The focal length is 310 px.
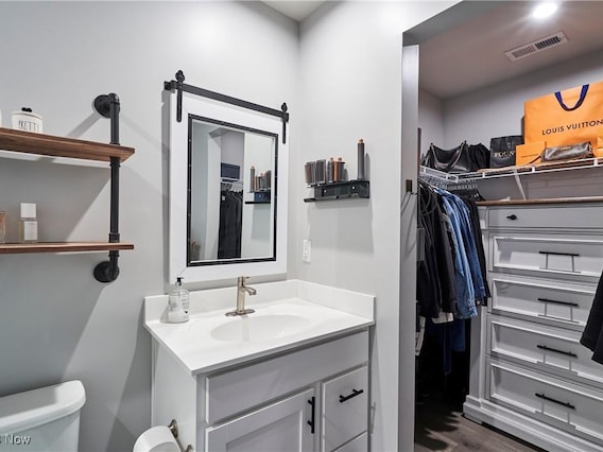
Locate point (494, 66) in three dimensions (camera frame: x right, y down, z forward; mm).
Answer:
(1439, -1193, 2262)

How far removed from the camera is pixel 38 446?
1.02 m

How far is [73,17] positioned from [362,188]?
138 centimetres

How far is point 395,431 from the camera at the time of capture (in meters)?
1.37

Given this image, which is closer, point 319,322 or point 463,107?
point 319,322

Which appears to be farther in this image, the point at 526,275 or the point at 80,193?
the point at 526,275

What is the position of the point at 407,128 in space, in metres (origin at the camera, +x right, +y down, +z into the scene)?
(0.48, -0.44, 1.38)

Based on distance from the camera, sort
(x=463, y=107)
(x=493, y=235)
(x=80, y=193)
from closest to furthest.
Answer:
(x=80, y=193), (x=493, y=235), (x=463, y=107)

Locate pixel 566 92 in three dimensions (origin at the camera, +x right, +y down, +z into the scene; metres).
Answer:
(1.74, -0.87, 1.97)

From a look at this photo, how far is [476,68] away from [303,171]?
1.62 meters

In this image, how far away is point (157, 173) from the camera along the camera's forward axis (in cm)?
144

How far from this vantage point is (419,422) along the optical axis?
6.74ft

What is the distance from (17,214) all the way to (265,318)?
1.07 meters

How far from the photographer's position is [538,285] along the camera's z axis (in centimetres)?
185

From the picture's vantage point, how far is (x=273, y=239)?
1.81m

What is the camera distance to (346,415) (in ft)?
4.45

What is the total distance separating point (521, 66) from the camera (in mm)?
2244

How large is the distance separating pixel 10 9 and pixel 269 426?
69.5 inches

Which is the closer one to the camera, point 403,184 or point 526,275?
point 403,184

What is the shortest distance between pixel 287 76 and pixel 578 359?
7.66 feet

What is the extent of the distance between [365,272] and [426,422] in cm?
134

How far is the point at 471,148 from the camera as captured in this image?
245 cm

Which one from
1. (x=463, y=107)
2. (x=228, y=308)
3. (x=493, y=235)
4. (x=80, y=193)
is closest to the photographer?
(x=80, y=193)
